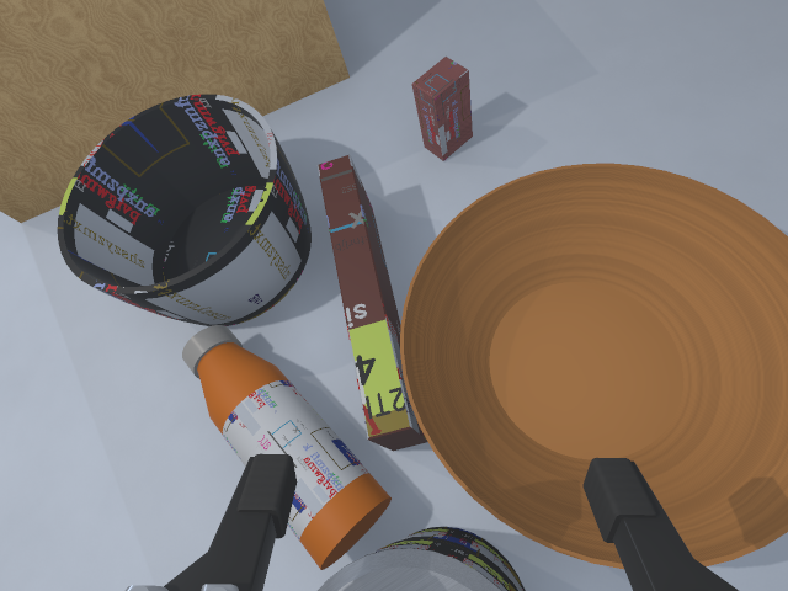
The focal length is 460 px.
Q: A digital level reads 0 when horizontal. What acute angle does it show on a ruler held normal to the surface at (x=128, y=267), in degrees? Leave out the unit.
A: 8
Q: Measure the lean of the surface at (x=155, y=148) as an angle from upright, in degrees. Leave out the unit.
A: 4
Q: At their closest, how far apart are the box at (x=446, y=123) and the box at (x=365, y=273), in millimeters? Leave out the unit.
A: 58
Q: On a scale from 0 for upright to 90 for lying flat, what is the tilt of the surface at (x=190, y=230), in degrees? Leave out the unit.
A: 90
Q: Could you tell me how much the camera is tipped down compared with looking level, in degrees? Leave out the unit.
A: 64
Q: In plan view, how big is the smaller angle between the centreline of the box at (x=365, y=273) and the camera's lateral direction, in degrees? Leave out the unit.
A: 78
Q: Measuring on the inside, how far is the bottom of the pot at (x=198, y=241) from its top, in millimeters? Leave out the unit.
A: 73
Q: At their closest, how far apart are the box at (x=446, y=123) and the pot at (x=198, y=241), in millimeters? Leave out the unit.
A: 85
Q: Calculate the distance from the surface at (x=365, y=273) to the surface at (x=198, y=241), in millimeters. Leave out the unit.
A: 161
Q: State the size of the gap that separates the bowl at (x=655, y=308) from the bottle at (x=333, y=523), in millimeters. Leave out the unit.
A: 39
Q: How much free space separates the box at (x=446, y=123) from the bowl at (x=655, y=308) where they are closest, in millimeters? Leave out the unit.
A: 73
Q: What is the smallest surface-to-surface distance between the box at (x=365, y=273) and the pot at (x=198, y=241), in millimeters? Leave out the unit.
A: 16
